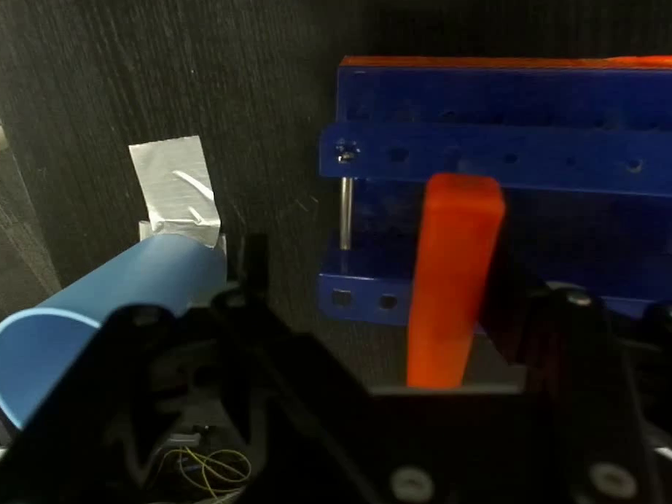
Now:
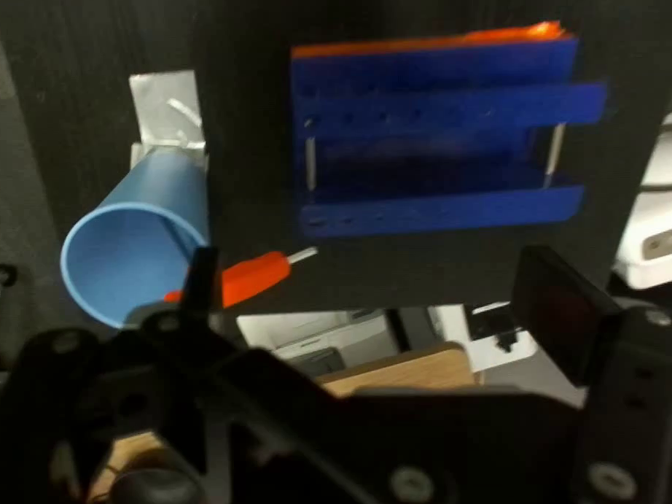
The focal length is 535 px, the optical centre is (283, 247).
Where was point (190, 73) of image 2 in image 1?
[195, 138]
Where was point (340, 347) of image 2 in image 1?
hidden
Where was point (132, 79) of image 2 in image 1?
[132, 148]
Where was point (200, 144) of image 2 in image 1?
[215, 221]
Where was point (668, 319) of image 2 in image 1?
on the gripper
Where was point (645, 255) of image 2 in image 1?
out of view
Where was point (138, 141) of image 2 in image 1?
[145, 219]
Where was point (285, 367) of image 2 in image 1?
on the gripper
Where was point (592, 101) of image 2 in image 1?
out of view
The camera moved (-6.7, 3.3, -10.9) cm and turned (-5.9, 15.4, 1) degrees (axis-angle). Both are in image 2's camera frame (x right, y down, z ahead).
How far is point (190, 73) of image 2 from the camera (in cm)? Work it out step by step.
In image 1: (195, 138)
Lens distortion: small
Corrected for the turn = (195, 138) rotated by (5.9, -15.4, -1) degrees = (29, 69)
Parallax in x = 29 - 190 = -161 px
Pixels from centre = 29 - 283 = -254 px
Depth = (focal length * move right - pixels from centre * move ahead) / parallax = (535 * (-6.7) - (-254) * (-10.9)) / (-161) = (-3584.5 - 2768.6) / (-161) = -6353.1 / (-161) = 39.5 cm
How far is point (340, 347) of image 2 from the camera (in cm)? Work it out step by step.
In image 1: hidden, so can't triangulate
Estimated depth: about 150.3 cm
